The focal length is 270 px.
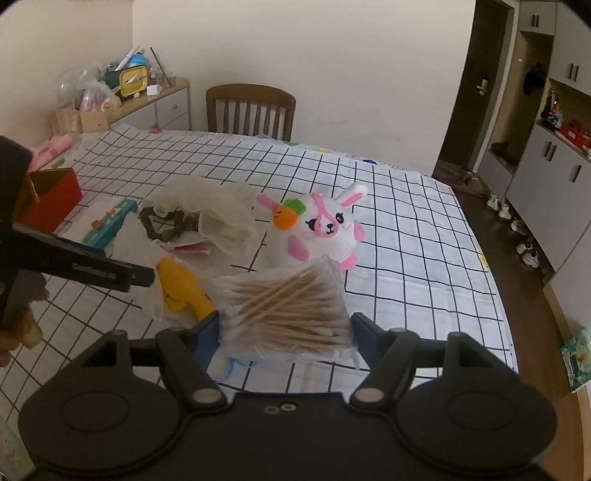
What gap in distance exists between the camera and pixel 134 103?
85.2 cm

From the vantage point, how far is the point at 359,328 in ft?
0.402

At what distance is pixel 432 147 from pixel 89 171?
54.36 inches

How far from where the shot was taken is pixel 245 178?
48.0cm

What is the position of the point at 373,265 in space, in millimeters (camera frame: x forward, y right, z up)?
(348, 109, -18)

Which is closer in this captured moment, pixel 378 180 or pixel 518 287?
pixel 378 180

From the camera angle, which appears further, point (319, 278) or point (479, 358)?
point (319, 278)

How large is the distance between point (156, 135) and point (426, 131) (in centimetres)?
115.4

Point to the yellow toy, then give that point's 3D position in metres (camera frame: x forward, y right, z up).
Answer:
(183, 291), at (0.264, -0.109, -0.039)

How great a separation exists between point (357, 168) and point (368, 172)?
0.027 meters

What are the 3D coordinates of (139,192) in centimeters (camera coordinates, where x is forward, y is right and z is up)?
(43.2, -26.8, 10.7)

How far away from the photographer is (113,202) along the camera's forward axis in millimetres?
370

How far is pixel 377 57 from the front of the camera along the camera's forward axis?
0.926 meters

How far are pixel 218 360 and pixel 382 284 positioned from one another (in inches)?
8.26

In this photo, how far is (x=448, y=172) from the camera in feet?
7.944

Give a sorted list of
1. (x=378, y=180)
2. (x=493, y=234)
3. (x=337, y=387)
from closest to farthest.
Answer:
(x=337, y=387)
(x=378, y=180)
(x=493, y=234)

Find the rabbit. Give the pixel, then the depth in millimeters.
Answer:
(321, 229), 277 millimeters

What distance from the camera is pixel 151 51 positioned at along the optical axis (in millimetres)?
985

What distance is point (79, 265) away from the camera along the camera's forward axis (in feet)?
0.482
